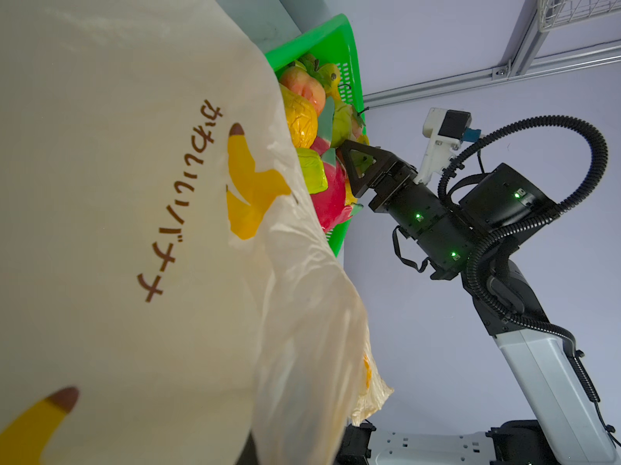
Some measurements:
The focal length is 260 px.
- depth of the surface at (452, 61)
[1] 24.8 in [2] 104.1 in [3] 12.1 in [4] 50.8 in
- 1
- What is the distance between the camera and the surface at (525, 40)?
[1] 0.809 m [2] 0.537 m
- 2
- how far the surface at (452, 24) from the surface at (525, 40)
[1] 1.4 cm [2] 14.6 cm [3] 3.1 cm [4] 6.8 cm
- 2
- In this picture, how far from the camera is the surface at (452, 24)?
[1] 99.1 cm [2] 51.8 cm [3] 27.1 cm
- 2
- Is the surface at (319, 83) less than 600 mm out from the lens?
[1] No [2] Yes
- 2
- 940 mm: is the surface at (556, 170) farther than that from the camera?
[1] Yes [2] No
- 2
